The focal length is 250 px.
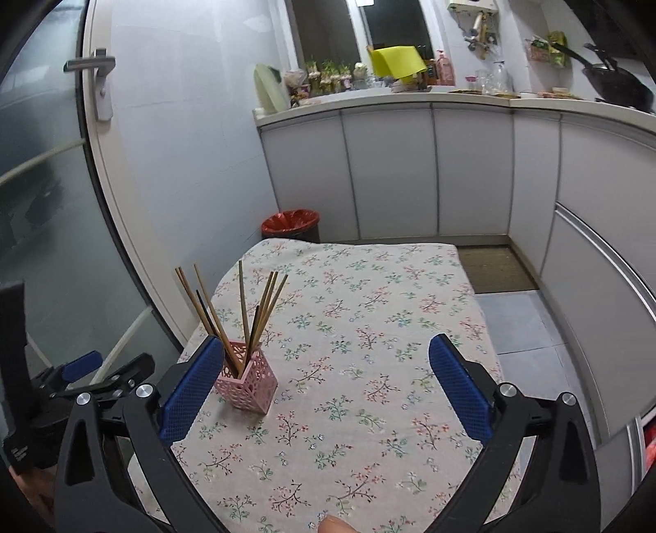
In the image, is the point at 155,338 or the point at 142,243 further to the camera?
the point at 155,338

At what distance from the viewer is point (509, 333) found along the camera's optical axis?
0.696 meters

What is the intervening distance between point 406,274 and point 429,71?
1.453 meters

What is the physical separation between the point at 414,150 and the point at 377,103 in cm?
25.9

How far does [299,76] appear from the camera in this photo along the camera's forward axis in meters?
1.275

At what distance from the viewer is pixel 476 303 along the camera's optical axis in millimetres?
457

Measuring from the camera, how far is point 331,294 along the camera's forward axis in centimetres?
56.9

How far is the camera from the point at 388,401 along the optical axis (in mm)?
328

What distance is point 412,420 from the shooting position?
29.1 cm

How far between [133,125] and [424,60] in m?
1.630

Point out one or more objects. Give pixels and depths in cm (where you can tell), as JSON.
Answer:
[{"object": "holder", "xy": [249, 383], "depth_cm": 30.7}, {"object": "dark wok", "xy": [618, 92]}]

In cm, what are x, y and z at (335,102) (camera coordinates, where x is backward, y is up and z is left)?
(-91.0, 70.5, -3.3)

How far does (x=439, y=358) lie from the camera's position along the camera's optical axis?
10.0cm

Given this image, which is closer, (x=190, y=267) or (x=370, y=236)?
(x=190, y=267)

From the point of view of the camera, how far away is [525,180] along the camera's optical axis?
790 mm

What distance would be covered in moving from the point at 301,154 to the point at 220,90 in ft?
1.586

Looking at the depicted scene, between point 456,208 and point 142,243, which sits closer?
point 142,243

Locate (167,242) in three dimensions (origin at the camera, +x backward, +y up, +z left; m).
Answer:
(-0.594, 0.069, 0.443)
